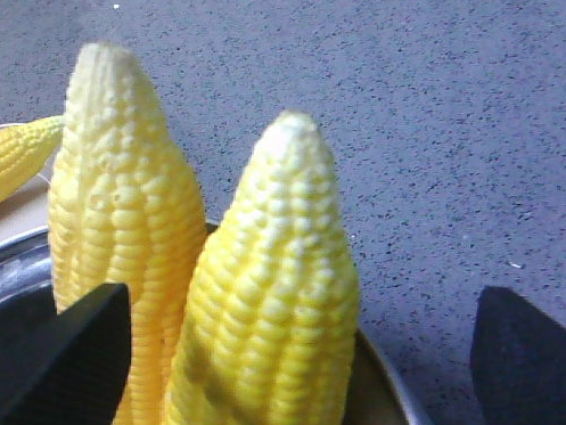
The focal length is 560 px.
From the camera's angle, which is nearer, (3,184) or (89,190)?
(89,190)

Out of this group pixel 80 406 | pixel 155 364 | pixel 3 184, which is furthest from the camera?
pixel 3 184

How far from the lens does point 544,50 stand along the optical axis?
0.387 meters

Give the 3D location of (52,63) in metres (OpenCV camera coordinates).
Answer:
(-0.229, -0.149, 0.571)

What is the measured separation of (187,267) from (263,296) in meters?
0.043

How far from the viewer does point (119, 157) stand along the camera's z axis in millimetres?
141

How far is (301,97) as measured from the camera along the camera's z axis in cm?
43.4

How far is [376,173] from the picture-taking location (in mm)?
370

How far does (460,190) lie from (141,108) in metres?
0.248

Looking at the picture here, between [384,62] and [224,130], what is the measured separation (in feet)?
0.442

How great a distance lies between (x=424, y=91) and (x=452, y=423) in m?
0.227

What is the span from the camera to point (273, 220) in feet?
0.384

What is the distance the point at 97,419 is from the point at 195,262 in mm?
58

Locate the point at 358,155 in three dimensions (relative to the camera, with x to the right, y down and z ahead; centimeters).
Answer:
(5.2, -3.9, 38.4)

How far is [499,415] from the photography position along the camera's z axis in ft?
0.357

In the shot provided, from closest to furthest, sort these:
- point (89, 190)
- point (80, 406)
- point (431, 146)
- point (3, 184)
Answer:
point (80, 406), point (89, 190), point (431, 146), point (3, 184)

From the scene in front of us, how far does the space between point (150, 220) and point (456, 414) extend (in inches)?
7.76

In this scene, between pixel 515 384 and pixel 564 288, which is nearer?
pixel 515 384

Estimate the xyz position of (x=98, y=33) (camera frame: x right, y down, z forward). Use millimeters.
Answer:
(-187, -182, 578)

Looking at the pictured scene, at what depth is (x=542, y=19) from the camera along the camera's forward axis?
1.322 ft

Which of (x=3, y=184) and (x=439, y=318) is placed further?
(x=3, y=184)

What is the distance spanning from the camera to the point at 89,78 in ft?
0.456

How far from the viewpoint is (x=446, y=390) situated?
0.281 metres
